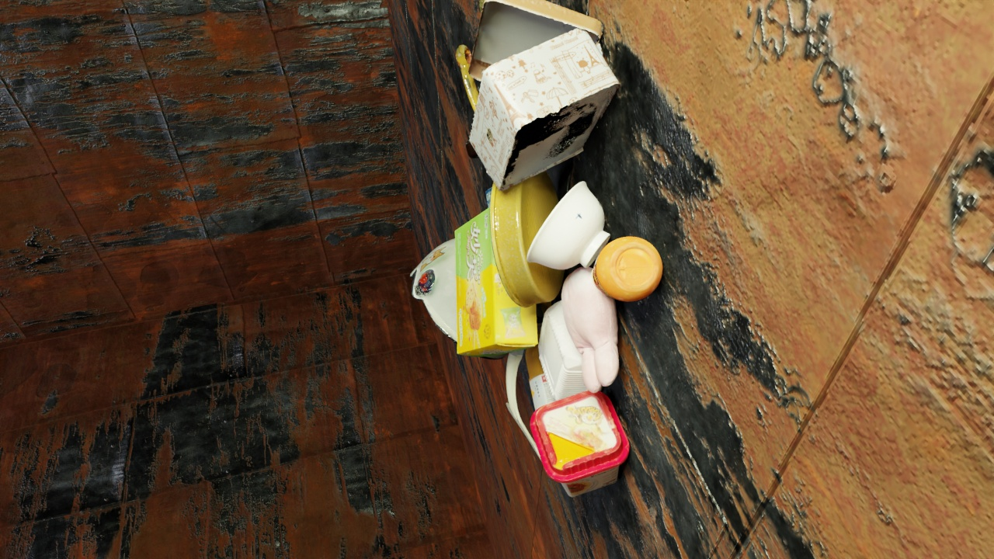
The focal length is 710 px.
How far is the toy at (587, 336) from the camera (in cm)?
90.5
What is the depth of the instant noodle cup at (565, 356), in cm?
103.5
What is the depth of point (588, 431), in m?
0.924
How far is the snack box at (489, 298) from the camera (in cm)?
109.1
